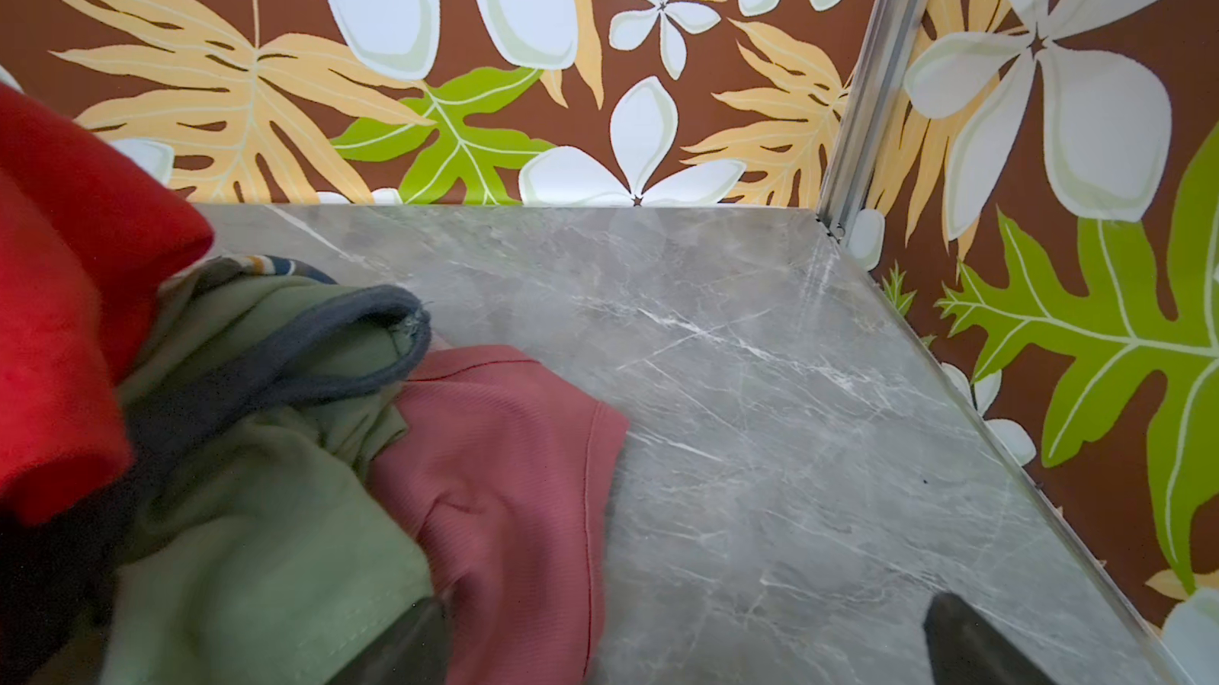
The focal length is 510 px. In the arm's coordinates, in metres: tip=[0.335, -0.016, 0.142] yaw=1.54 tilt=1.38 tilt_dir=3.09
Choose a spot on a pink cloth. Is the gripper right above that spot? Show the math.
Pink cloth: pixel (508, 470)
Spot straight below the gripper: below the image
Gap right in the image ≈ -0.063 m
Gap up in the image ≈ 0.091 m
Image right, in the arm's axes = (cos(yaw), sin(yaw)) = (cos(1.54), sin(1.54)) = (0.031, 1.000)
Image up, in the arm's axes = (-sin(yaw), cos(yaw)) = (-1.000, 0.031)
Move = gap right · image right + gap up · image up = -0.063 · (0.031, 1.000) + 0.091 · (-1.000, 0.031) = (-0.093, -0.060) m
Goal = tip + move = (0.335, -0.016) + (-0.093, -0.060) = (0.242, -0.076) m
Length of the move = √((-0.093)² + (-0.060)²) = 0.111 m
Lined up (within 0.02 m)? 0.111 ≥ 0.02, so no
